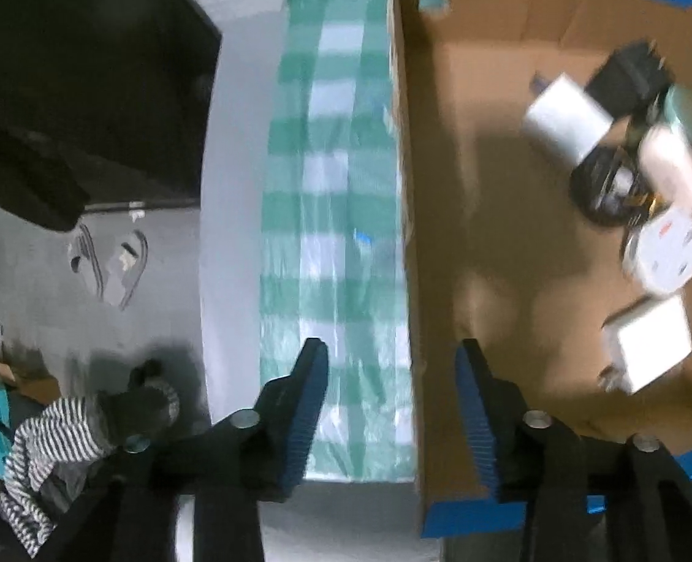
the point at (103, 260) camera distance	1140 mm
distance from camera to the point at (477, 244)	239 mm
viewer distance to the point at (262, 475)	72 mm
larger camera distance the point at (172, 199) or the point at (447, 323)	the point at (172, 199)
